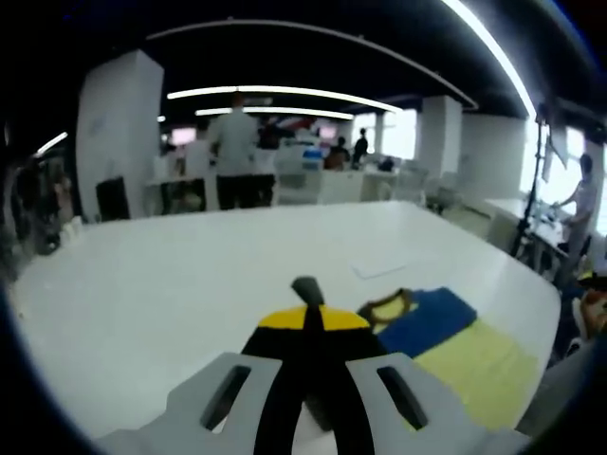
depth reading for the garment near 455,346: 26.7 cm
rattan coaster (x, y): not found
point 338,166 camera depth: 248.8 cm
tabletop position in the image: 170,284
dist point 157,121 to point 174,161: 113.3 cm
